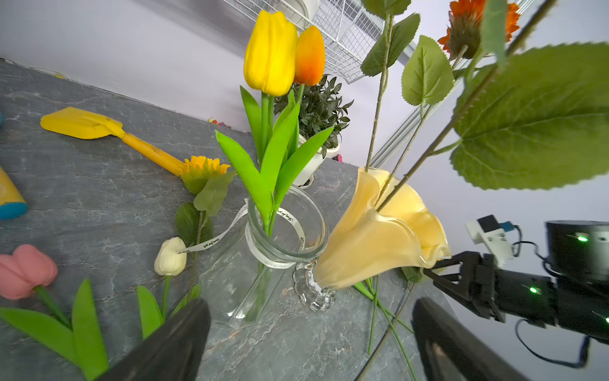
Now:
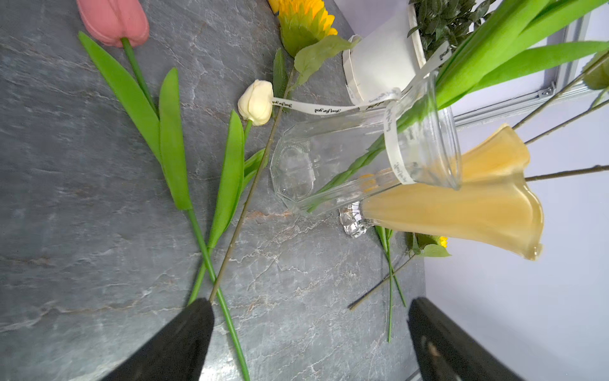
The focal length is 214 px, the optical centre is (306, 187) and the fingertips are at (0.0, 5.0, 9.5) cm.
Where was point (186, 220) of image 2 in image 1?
out of view
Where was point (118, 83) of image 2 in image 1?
[30, 326]
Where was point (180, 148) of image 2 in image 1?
[97, 343]
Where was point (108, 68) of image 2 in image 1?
[20, 320]
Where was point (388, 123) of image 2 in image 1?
[247, 234]
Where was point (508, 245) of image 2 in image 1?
[408, 262]
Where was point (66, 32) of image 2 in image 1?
out of view
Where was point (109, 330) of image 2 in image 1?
out of view
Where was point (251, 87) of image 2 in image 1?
[160, 250]
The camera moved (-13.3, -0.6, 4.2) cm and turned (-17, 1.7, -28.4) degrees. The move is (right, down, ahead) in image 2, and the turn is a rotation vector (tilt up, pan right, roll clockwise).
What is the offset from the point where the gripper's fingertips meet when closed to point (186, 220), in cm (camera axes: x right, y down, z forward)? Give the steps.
In image 1: out of view, so can't triangulate
Depth ≈ 18.5 cm
Right of the camera ≈ -10.4 cm
Down from the camera ≈ 2.7 cm
Offset = (right, down, depth) - fingertips = (-10.4, 2.7, 18.5) - (0.0, 5.0, 9.5) = (-10.4, -2.3, 9.0) cm
Between the fingers? no
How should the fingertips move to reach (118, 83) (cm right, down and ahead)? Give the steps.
In image 1: (30, 326)
Lens distortion: small
Corrected for the turn = (30, 326) rotated by (17, -1.7, 28.4) degrees = (8, 114)
Disparity in x = 8 - 118 = -110 px
Pixels from centre = 8 - 306 = -298 px
Depth = (focal length × move right - pixels from centre × move ahead) / disparity = (214 × (-13.3) - (-298) × 4.2) / (-110) = (-2846.2 - (-1251.6)) / (-110) = -1594.6 / (-110) = 14.5 cm
Right of the camera ≈ -12.8 cm
Down from the camera ≈ -6.6 cm
Offset = (right, down, depth) - fingertips = (-12.8, -6.6, 14.5) - (0.0, 5.0, 9.5) = (-12.8, -11.6, 5.0) cm
Between the fingers? no
